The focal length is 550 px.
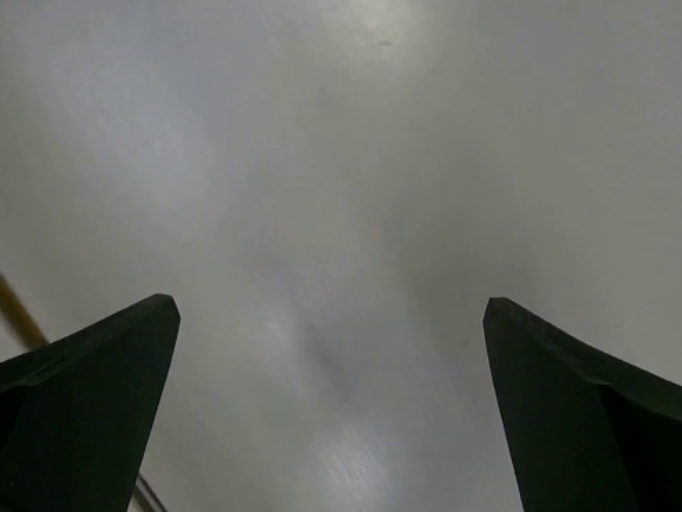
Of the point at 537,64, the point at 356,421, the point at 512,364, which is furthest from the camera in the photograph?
the point at 356,421

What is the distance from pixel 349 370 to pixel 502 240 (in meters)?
0.099

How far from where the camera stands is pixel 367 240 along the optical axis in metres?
0.257

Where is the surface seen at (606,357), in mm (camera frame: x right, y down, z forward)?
(49, 19, 99)

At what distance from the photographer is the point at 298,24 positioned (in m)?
0.234

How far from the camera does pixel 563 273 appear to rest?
25.1cm

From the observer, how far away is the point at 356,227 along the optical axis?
0.838 ft

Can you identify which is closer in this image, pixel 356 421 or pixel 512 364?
pixel 512 364

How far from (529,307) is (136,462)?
19.1 centimetres

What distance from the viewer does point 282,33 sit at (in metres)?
0.235

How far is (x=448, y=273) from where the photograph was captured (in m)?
0.257

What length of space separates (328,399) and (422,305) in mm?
70

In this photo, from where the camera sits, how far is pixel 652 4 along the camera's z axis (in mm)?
217

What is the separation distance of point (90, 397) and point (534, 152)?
20.3 centimetres

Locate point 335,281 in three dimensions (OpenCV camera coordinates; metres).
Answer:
(-0.003, 0.012, 0.264)

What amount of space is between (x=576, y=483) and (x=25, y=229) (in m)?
0.274

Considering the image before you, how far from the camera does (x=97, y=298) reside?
10.99 inches

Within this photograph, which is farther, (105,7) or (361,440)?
(361,440)

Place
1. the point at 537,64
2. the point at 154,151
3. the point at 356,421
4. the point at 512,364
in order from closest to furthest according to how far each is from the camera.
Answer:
1. the point at 512,364
2. the point at 537,64
3. the point at 154,151
4. the point at 356,421

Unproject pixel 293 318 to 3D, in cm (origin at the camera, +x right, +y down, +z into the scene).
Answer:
(-2.3, 3.1, 27.1)

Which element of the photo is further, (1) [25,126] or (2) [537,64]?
(1) [25,126]

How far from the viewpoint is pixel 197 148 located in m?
0.253

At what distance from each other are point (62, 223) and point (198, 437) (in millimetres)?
132
